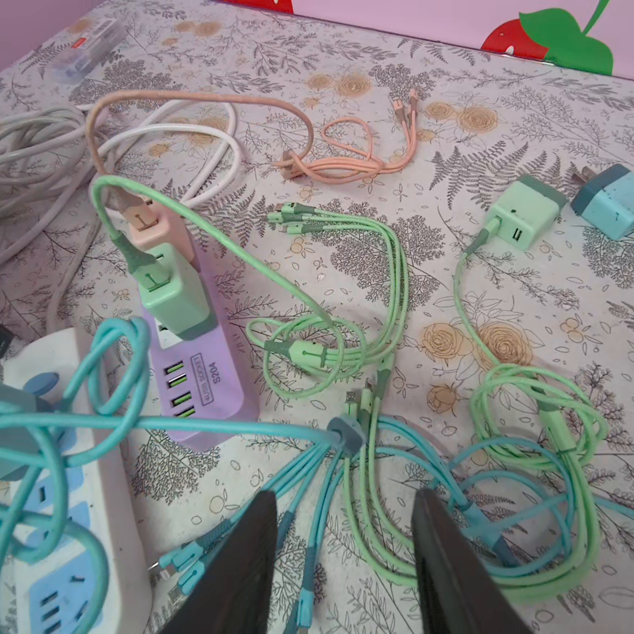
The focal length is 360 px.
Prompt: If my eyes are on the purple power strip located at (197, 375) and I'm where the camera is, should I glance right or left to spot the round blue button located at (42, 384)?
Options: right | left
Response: left

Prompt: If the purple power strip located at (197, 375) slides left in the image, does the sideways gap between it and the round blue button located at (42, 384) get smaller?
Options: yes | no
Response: yes

